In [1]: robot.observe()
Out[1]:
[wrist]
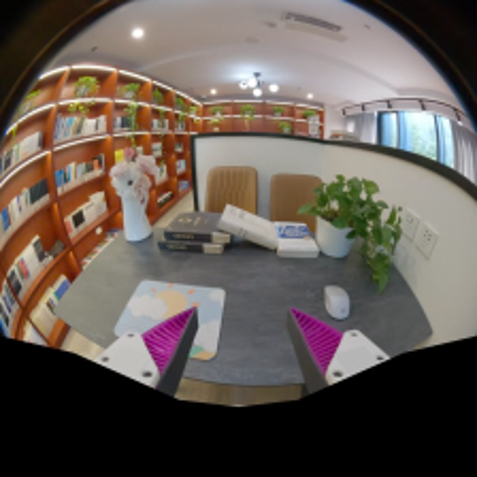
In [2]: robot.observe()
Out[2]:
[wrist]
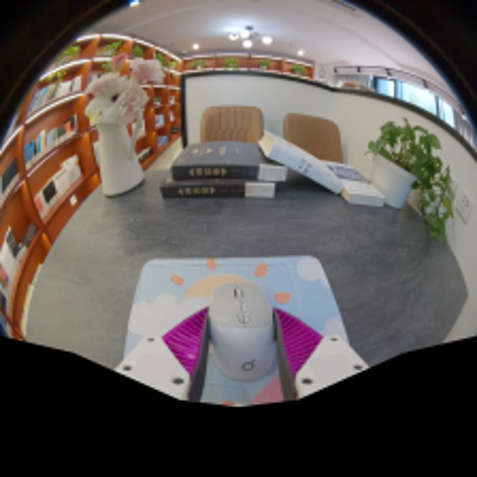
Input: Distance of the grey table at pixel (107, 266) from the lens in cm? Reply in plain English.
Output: It's roughly 23 cm from the lens.
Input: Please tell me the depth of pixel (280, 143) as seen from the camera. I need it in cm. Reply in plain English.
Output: Around 34 cm.
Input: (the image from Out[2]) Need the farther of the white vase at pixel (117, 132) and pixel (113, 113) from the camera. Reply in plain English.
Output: The white vase at pixel (117, 132) is the farther one.
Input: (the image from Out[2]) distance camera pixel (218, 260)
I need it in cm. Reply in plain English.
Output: Its depth is about 25 cm.
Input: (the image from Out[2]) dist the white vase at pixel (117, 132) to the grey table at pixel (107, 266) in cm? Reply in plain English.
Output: It comes to 31 cm.
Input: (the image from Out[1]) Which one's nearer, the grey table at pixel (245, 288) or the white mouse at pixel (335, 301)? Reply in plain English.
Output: The white mouse is in front.
